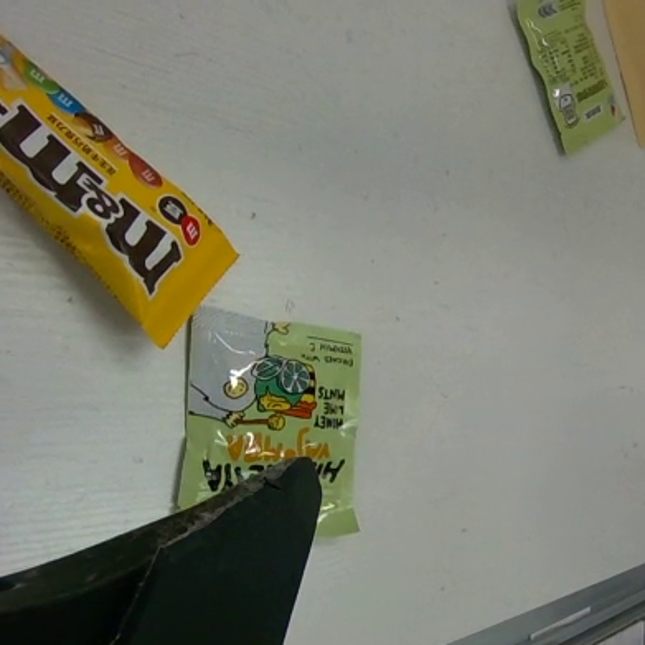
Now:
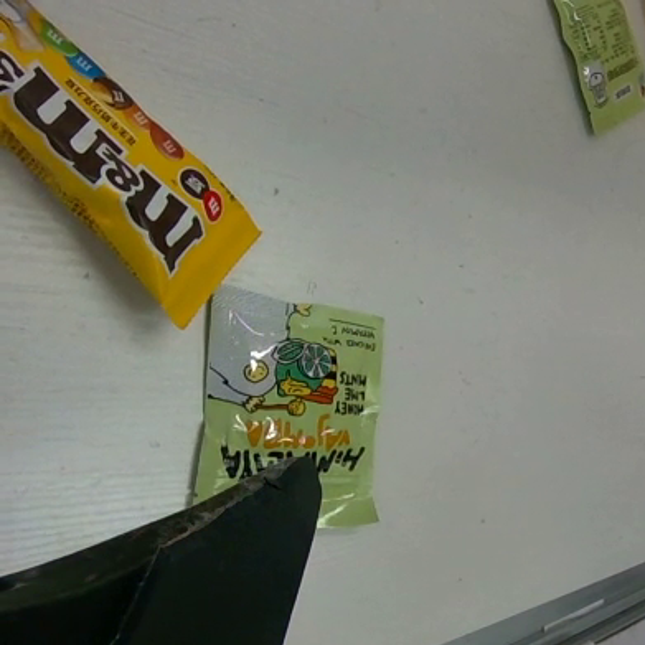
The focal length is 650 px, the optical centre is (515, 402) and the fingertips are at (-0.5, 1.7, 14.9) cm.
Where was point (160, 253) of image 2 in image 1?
[140, 276]
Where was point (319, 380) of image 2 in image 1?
[298, 395]
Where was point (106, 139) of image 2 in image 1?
[86, 170]
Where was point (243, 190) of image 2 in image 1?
[220, 215]
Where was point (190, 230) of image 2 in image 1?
[169, 253]
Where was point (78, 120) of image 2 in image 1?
[60, 153]
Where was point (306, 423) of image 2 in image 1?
[285, 436]
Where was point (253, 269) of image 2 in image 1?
[231, 290]
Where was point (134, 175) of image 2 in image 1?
[114, 203]
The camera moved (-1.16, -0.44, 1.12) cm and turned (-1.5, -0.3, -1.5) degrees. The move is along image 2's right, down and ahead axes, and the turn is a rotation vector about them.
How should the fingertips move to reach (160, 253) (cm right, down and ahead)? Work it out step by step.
Match in image 1: (140, 276)
Lens distortion: small
Without the rotation = (140, 276) rotated by (1.5, 0.3, 1.5) degrees = (146, 249)
Parallax in x = 146 - 160 = -14 px
Pixels from centre = 146 - 515 = -369 px
Depth = (focal length · move right - pixels from centre · move ahead) / parallax = (650 · (-1.16) - (-369) · 1.12) / (-14) = (-754 - (-413.28)) / (-14) = -340.72 / (-14) = 24.3 cm
Right of the camera ≈ -13.4 cm
Down from the camera ≈ -5.7 cm
From the fingertips = (right, down, depth) - fingertips = (-13.4, -5.7, 24.3) - (-0.5, 1.7, 14.9) = (-12.9, -7.4, 9.4) cm
Between the fingers? no
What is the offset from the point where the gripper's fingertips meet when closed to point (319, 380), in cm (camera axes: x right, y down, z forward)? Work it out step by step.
Match in image 1: (298, 395)
Lens distortion: small
Without the rotation = (298, 395) rotated by (1.5, 0.3, 1.5) degrees = (302, 372)
Parallax in x = 302 - 319 = -17 px
Pixels from centre = 302 - 515 = -213 px
Depth = (focal length · move right - pixels from centre · move ahead) / parallax = (650 · (-1.16) - (-213) · 1.12) / (-17) = (-754 - (-238.56)) / (-17) = -515.44 / (-17) = 30.3 cm
Right of the camera = (x - centre x) · depth / focal length = (319 - 515) · 30.3 / 650 = -9.1 cm
Down from the camera = (y - centre y) · depth / focal length = (380 - 402) · 30.3 / 650 = -1.0 cm
From the fingertips = (right, down, depth) - fingertips = (-9.1, -1.0, 30.3) - (-0.5, 1.7, 14.9) = (-8.6, -2.7, 15.4) cm
Between the fingers? no
